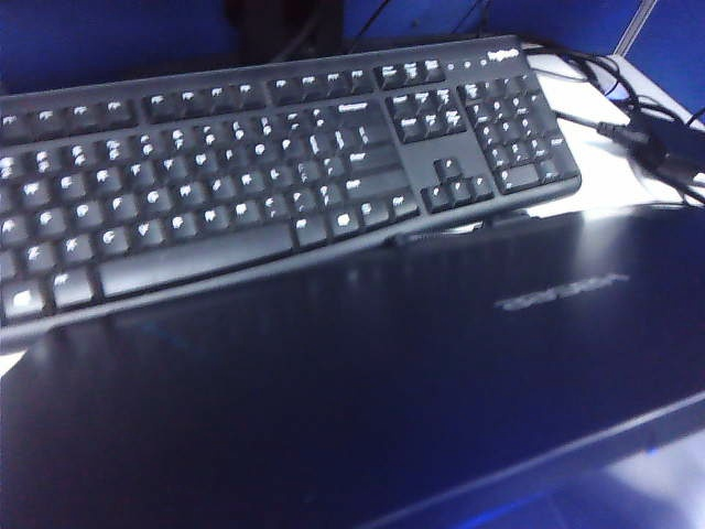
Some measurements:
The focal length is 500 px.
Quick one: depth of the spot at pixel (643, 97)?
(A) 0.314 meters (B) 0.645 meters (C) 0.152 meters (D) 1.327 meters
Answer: B
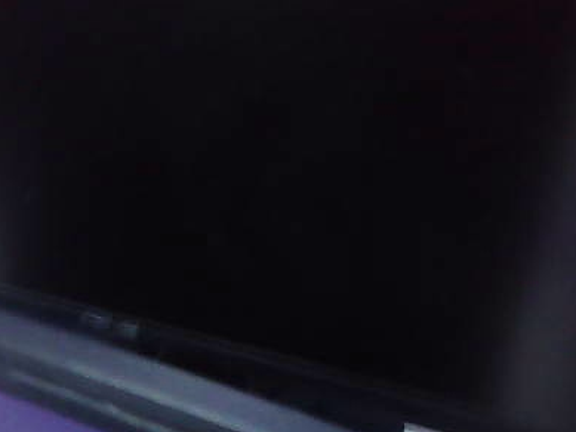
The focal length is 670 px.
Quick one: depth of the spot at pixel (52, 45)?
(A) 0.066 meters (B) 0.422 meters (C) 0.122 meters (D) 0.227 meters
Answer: D
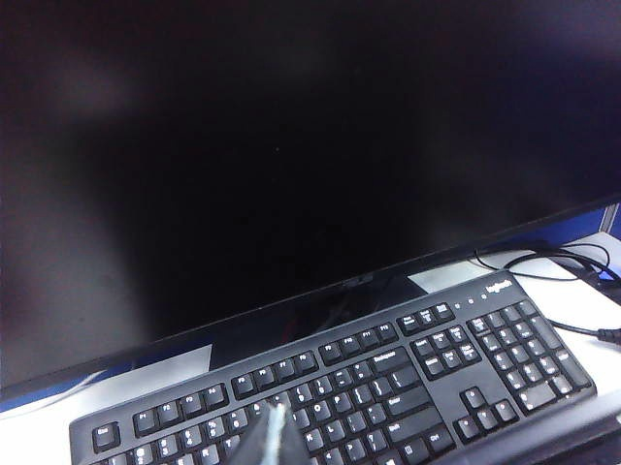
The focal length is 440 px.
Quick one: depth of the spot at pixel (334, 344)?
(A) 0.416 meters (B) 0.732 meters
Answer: A
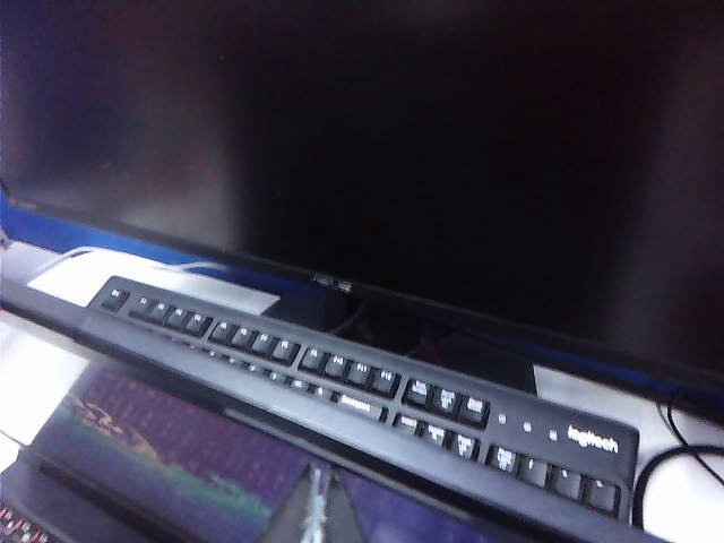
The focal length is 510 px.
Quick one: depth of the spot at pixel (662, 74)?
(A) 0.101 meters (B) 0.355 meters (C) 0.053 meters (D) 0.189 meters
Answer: D
